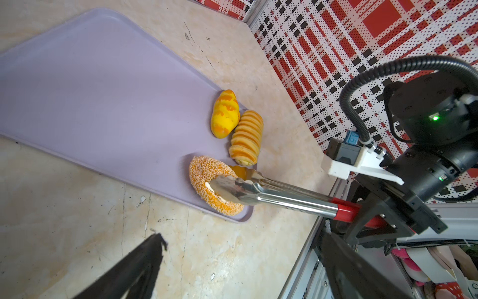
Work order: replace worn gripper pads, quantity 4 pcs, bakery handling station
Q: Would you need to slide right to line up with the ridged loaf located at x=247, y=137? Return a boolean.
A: true
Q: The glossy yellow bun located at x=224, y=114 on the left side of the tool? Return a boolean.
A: true
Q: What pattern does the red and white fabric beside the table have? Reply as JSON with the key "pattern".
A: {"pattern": "checked"}
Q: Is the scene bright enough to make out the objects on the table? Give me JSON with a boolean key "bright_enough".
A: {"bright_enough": true}
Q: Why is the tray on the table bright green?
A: The tray isn't green; it's a pale purple-grey.
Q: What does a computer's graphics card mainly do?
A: It mainly processes and renders the images shown on the screen.
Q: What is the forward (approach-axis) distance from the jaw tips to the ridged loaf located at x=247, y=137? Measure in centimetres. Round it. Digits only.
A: 26
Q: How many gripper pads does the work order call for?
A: The work order calls for 4 pcs.
